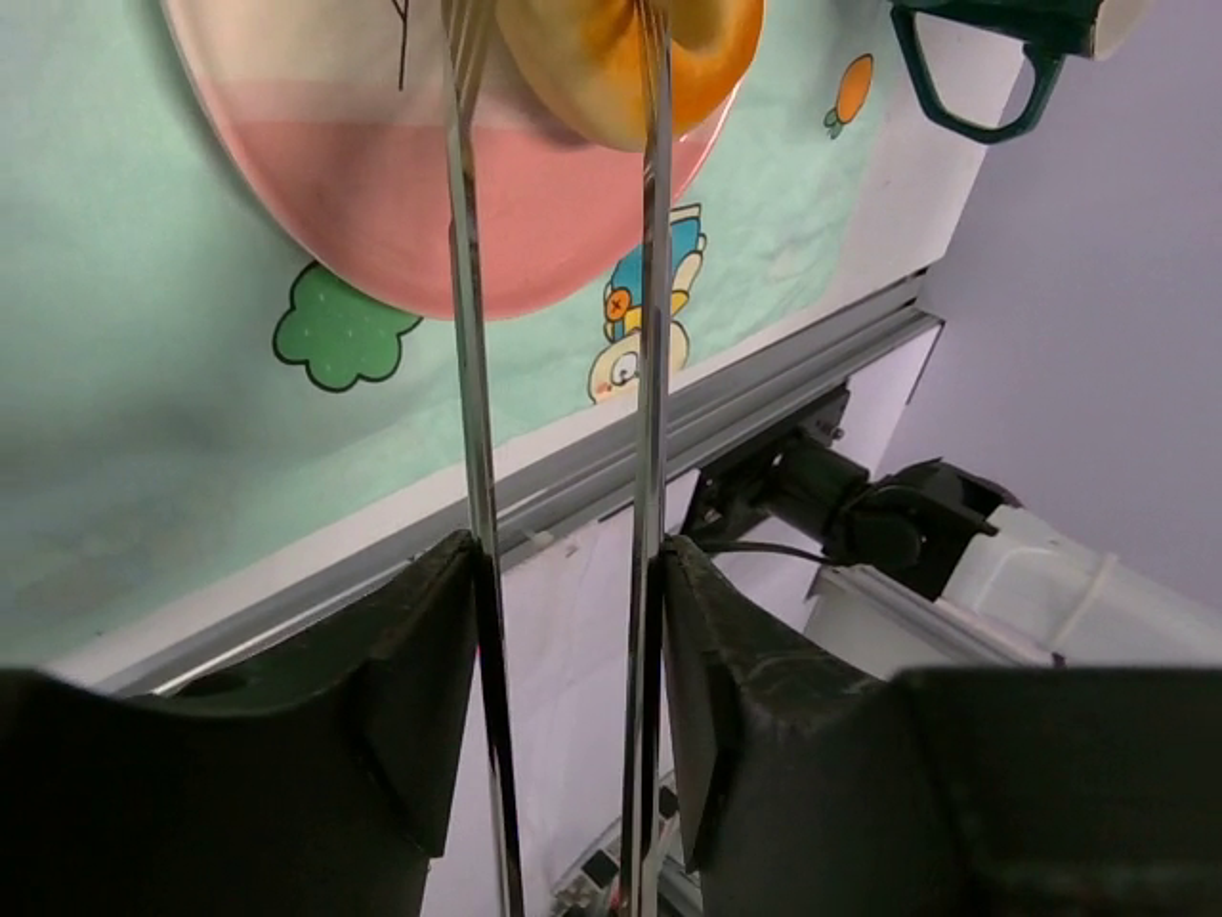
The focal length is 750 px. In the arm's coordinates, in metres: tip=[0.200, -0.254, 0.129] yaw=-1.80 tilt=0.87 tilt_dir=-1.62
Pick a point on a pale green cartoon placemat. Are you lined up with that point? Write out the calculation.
Pale green cartoon placemat: at (210, 402)
Going straight down, the gripper lands at: (268, 345)
Gap right in the image ≈ -0.019 m
Gap up in the image ≈ -0.008 m
Image right, in the arm's axes = (cos(yaw), sin(yaw)) = (cos(-1.80), sin(-1.80)) = (-0.227, -0.974)
Image up, in the arm's axes = (-sin(yaw), cos(yaw)) = (0.974, -0.227)
Move = gap right × image right + gap up × image up = -0.019 × (-0.227, -0.974) + (-0.008) × (0.974, -0.227) = (-0.003, 0.020) m
Goal = tip + move = (0.200, -0.254) + (-0.003, 0.020) = (0.197, -0.234) m
Length of the move = √((-0.003)² + 0.020²) = 0.02022 m
Lined up (within 0.02 m)? 0.02022 ≥ 0.02, so no
